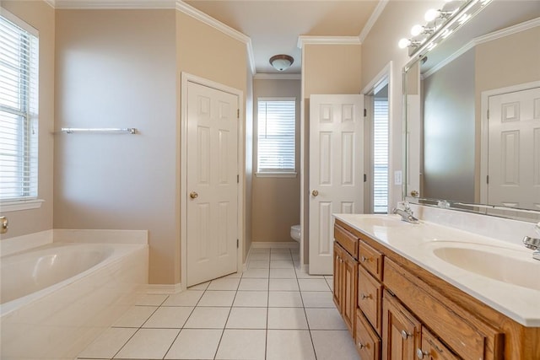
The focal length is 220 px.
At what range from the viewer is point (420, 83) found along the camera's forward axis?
1445 mm

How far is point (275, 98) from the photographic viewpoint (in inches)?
132

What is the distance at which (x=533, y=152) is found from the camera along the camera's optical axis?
33.2 inches

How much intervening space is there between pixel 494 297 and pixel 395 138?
1.51 meters

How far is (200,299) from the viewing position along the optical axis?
1.93 metres

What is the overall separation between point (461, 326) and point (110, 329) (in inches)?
79.3

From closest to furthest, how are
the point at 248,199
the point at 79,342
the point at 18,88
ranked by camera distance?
the point at 79,342
the point at 18,88
the point at 248,199

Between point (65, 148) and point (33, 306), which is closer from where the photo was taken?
point (33, 306)

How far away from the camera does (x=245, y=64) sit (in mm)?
2553

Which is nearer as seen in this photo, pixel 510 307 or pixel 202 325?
pixel 510 307

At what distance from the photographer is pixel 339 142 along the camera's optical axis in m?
2.38

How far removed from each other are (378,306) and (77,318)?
171 centimetres

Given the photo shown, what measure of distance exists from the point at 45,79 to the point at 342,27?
2.92 m

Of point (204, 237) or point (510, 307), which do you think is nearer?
point (510, 307)

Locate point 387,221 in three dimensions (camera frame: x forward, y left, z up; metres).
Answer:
(1.49, -0.80, -0.28)

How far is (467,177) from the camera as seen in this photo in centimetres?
112

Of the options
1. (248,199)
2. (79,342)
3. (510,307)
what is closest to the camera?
(510,307)

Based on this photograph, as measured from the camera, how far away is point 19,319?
3.34 ft

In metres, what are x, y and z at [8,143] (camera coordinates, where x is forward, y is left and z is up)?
(1.73, 2.08, 0.29)

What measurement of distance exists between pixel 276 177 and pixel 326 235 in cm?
127

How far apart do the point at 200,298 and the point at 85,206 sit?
137 cm

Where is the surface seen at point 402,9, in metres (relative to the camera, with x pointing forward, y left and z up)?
(1.69, -1.03, 1.32)

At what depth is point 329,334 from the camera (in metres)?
1.49
